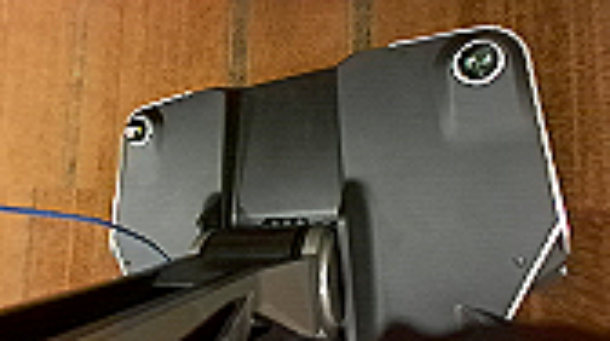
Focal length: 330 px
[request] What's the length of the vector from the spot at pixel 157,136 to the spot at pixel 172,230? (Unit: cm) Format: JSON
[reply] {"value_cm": 16.3}
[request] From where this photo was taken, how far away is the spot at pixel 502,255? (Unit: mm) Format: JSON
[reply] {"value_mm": 349}
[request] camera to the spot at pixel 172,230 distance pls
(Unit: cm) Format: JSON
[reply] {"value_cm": 51.3}
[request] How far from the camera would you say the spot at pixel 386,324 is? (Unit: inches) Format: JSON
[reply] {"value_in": 14.5}
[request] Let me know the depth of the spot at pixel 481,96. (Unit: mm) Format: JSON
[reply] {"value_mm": 380}
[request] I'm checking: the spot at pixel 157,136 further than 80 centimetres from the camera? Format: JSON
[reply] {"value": false}
